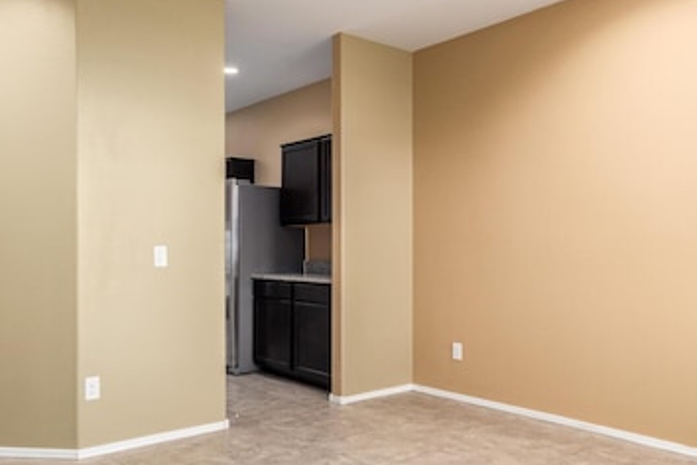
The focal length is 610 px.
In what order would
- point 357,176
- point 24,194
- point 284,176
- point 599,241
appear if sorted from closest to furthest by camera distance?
point 24,194, point 599,241, point 357,176, point 284,176

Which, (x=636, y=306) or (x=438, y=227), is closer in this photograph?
(x=636, y=306)

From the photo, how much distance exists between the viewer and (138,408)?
3.50 m

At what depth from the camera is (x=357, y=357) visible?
4617mm

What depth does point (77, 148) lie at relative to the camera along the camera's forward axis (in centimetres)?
332

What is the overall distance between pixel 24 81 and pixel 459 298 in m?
3.28

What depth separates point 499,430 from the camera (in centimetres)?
393

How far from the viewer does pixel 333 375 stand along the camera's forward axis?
4.58m

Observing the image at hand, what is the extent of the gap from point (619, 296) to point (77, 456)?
3.31 metres

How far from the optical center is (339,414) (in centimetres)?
424

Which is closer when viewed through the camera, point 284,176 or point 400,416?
point 400,416

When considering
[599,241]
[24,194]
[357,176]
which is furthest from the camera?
[357,176]

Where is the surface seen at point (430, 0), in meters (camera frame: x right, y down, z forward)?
(0.53, -1.52, 4.07)

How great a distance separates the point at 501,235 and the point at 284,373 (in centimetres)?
227

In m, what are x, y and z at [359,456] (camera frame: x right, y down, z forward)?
(0.05, 1.25, 3.38)

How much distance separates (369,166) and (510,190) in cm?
108

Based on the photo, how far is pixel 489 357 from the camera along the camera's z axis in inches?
177

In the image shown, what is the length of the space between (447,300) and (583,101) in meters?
1.72

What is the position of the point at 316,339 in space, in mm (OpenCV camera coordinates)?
(-274, 878, 4930)

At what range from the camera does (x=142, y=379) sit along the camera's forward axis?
3529 mm

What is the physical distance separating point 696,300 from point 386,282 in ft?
6.95

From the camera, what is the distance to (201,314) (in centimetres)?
381
